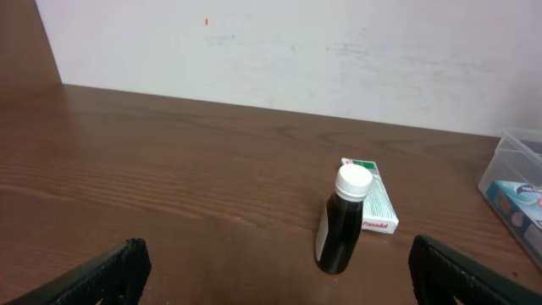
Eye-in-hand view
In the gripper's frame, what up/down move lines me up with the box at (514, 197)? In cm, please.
The up/down offset of the box at (514, 197) from the tool axis, in the tool frame, is 13.9 centimetres down.
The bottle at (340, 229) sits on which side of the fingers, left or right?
Right, no doubt.
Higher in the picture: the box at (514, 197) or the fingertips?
In the picture, the box at (514, 197) appears higher than the fingertips.
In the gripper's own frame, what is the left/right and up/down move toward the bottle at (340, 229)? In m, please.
Go 0.060 metres to the right and 0.098 metres down.
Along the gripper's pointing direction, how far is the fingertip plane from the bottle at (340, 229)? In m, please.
Approximately 0.121 metres.
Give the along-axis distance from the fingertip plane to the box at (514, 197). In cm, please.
22.7 centimetres in the pointing direction.
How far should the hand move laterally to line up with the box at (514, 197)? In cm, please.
Should be 31.8 centimetres to the right.
